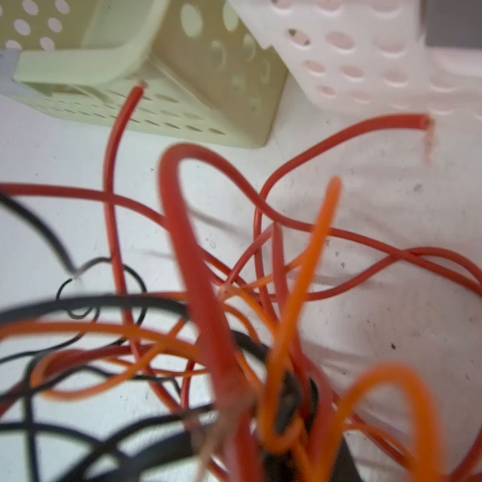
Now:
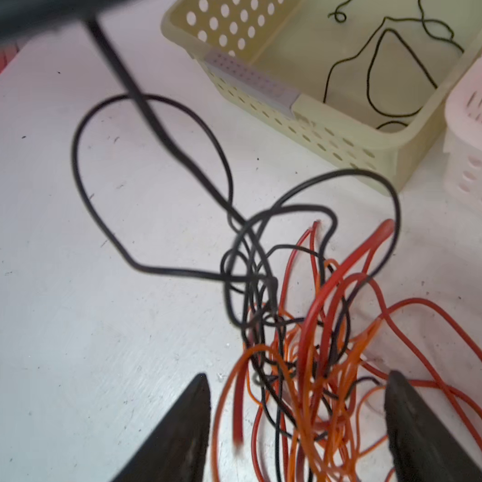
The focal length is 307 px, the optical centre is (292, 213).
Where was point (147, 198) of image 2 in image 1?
[7, 275]
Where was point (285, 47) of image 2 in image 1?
[106, 27]
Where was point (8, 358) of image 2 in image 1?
out of view
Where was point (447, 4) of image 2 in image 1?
out of view
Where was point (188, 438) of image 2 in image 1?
on the gripper
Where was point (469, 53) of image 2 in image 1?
out of view
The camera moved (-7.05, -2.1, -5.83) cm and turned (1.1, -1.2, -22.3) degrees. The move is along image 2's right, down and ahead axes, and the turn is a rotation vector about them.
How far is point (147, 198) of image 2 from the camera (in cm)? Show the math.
Match in image 1: (7, 275)
Lens distortion: small
With the camera's turn undone = (7, 275) rotated by (-1.1, 1.2, 22.3) degrees = (15, 170)
Shift in x = 15 − 147 = -132 px
Pixels from centre = 15 − 292 = -277 px
Depth = (focal length × move right − pixels from centre × move ahead) ÷ shift = (307 × (-7.05) − (-277) × (-5.83)) ÷ (-132) = (-2164.35 − 1614.91) ÷ (-132) = -3779.26 ÷ (-132) = 28.6 cm
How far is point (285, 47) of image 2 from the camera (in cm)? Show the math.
Match in image 1: (106, 27)
Lens distortion: small, but non-square pixels can throw off triangulation
Estimated depth ≈ 30.0 cm
